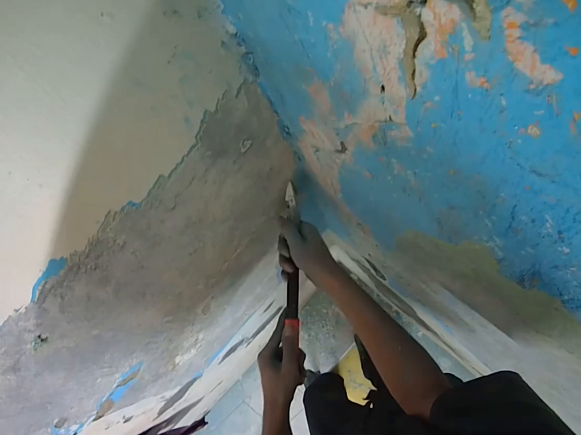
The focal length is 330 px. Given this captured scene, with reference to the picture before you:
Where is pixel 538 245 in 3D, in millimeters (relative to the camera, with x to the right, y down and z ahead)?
(161, 14, 162)

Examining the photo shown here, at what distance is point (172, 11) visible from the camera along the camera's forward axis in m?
0.158

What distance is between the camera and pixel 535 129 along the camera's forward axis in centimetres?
10.1

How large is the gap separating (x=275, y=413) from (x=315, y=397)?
0.575 metres

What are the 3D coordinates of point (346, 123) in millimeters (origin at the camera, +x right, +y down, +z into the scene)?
(45, -73, 243)

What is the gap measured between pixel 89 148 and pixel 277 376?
40.7cm

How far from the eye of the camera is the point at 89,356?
303mm

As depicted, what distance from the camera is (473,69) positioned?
0.103m

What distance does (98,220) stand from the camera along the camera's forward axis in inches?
8.45

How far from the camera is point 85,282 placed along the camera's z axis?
23.5cm

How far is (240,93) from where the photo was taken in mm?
266

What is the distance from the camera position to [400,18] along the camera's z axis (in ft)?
0.362

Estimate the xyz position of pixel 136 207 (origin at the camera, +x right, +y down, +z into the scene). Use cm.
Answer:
(-12.5, -0.9, 24.4)

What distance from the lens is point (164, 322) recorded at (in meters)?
0.427

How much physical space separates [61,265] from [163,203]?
4.13 inches
